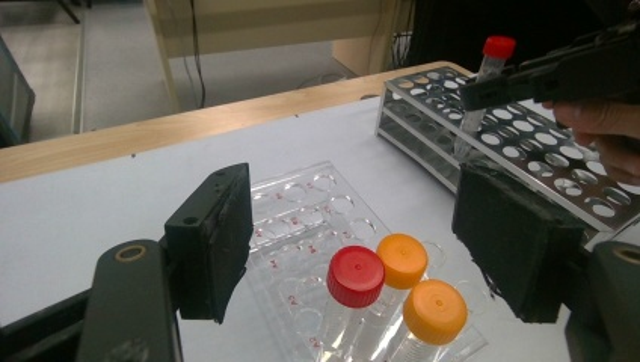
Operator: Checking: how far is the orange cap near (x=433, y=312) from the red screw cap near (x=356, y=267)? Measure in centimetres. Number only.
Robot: 3
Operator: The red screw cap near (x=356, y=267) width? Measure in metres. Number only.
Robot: 0.02
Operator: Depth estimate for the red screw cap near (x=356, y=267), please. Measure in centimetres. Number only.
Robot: 12
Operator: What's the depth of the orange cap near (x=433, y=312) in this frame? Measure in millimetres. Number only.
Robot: 114
